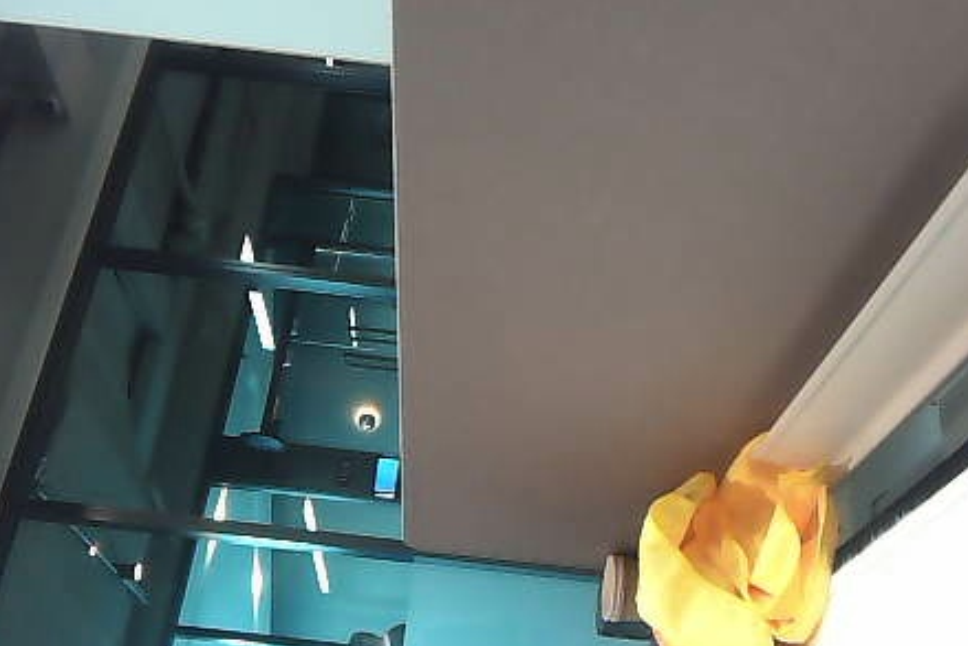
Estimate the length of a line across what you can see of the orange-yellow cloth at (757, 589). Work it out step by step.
Actual size ≈ 14.1 cm
Endpoints: (639, 567), (825, 603)
Apparent size = √((825 − 639)² + (603 − 567)²) = 189 px
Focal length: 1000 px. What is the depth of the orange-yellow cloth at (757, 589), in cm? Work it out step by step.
Distance = focal length × actual size / apparent size = 1000 × 14.1 / 189 = 74.6 cm
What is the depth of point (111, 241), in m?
3.696
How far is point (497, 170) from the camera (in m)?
0.563
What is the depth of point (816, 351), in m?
0.706
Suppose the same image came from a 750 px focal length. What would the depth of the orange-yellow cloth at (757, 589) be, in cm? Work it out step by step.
Distance = focal length × actual size / apparent size = 750 × 14.1 / 189 = 56.0 cm
